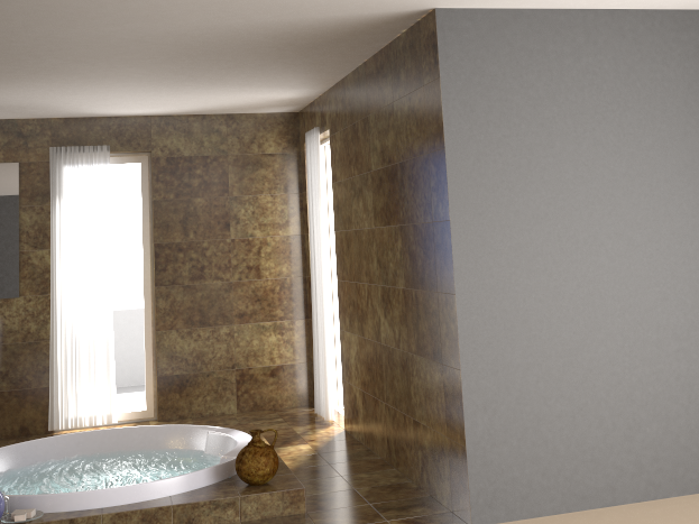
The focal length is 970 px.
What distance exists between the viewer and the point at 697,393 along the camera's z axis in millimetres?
5107

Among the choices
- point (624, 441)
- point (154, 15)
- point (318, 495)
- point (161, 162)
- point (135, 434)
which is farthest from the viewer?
point (161, 162)

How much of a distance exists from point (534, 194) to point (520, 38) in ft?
2.64

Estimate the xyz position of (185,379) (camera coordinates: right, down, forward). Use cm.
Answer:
(-134, 93, 830)

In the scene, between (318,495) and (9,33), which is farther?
(318,495)

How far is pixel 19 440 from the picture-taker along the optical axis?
7.86 metres

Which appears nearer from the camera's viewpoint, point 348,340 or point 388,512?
point 388,512

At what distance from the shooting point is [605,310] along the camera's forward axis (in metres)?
4.99

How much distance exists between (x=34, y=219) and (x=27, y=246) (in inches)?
8.6

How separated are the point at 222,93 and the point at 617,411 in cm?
375

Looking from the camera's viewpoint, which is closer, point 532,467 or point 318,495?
point 532,467

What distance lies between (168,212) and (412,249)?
3382 mm

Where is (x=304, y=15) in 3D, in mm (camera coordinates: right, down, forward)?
(-230, -1239, 4778)

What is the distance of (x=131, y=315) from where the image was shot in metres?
10.7

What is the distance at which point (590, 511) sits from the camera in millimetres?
4947

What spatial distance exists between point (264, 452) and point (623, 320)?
6.51ft

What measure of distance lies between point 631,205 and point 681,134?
501 millimetres

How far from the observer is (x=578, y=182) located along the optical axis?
4951 mm

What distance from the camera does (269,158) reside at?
8.43m

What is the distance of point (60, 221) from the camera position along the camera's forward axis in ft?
26.3

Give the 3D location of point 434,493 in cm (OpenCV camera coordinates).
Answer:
(45, 118, 535)

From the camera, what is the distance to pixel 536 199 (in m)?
4.90

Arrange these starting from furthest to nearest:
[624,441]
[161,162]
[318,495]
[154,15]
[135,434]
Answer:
[161,162] → [135,434] → [318,495] → [624,441] → [154,15]
